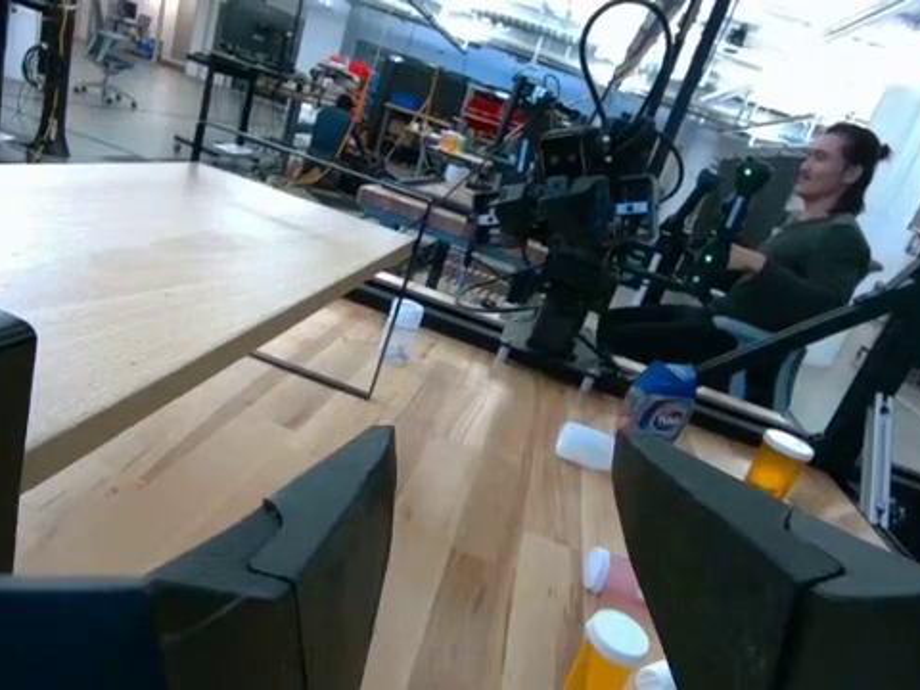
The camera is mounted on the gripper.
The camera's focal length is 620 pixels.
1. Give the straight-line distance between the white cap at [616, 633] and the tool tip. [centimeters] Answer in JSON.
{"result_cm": 20.0}
